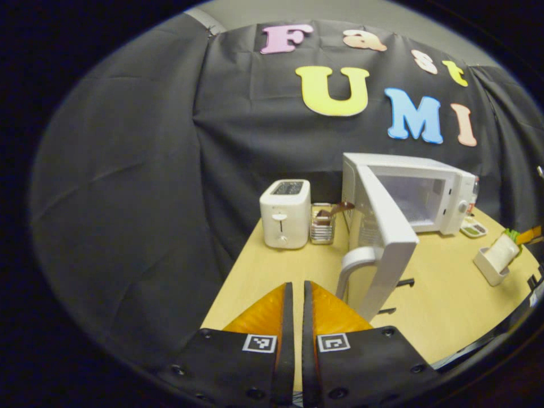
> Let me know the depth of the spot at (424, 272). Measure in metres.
0.322 metres.
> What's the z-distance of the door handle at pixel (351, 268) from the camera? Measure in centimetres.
Close to 18.9 centimetres.
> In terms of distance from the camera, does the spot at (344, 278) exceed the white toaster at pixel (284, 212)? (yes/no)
no
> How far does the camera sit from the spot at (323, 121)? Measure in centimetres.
Roughly 67.9 centimetres.
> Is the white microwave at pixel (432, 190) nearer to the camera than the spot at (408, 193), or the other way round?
That would be the white microwave at pixel (432, 190).
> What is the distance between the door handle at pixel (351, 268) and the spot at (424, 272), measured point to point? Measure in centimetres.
Around 35.5 centimetres.
